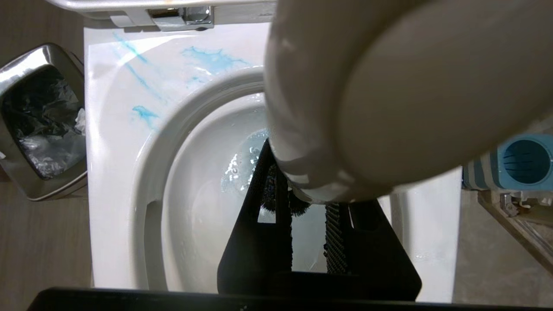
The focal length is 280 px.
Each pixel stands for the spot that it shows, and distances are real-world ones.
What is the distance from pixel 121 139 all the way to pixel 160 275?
0.540 ft

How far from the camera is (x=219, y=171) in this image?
41.5 centimetres

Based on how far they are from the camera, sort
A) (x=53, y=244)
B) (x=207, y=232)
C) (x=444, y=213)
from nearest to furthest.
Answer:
1. (x=444, y=213)
2. (x=207, y=232)
3. (x=53, y=244)

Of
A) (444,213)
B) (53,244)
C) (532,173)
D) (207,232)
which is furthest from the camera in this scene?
(53,244)

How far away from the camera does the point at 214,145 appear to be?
392mm

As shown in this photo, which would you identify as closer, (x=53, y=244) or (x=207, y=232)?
(x=207, y=232)

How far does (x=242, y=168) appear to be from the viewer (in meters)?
0.446

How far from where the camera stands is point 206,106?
328 mm

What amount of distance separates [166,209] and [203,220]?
0.066 metres

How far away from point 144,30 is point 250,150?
22.2cm

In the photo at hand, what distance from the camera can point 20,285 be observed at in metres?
0.545

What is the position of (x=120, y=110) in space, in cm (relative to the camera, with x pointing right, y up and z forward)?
(-16.6, 4.8, 29.5)

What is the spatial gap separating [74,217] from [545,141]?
102.7 centimetres

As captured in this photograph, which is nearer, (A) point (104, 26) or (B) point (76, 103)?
(A) point (104, 26)

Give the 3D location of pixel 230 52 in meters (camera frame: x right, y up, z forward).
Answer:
(-0.047, 0.109, 0.293)

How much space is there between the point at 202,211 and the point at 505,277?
74.5 cm

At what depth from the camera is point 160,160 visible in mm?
314

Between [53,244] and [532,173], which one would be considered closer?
[532,173]

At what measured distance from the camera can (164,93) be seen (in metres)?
0.294

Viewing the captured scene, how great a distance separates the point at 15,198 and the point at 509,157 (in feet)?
3.159

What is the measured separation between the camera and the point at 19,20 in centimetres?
53.2

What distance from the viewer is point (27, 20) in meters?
0.545

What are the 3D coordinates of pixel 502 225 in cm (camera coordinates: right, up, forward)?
(55.8, -17.4, 66.4)
